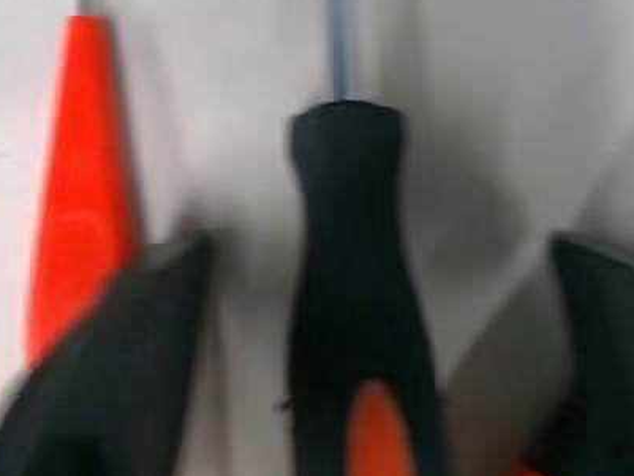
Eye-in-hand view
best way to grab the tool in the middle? Close the jaws around its handle
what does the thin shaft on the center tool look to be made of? Metal, probably steel
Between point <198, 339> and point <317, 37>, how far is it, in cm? I'd say 5 centimetres.
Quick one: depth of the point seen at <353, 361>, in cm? It's about 9 centimetres away.
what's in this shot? A blurry close-up of a black-handled tool with an orange patch and a thin metal shaft, with a red tapered handle to its left and dark gripper fingers at the edges, all over a pale surface.
